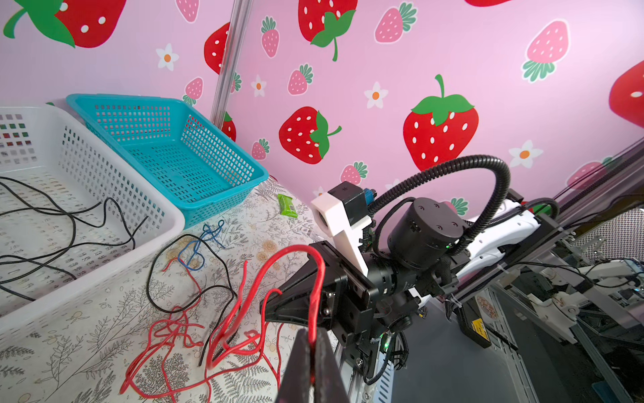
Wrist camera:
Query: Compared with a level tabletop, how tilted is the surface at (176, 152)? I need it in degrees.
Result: 1
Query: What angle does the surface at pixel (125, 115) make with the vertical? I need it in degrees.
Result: 11
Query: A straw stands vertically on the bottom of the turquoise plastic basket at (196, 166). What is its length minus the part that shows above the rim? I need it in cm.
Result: 10
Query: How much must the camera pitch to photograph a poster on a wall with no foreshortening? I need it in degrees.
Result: 30
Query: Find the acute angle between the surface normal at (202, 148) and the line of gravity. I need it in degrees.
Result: 82
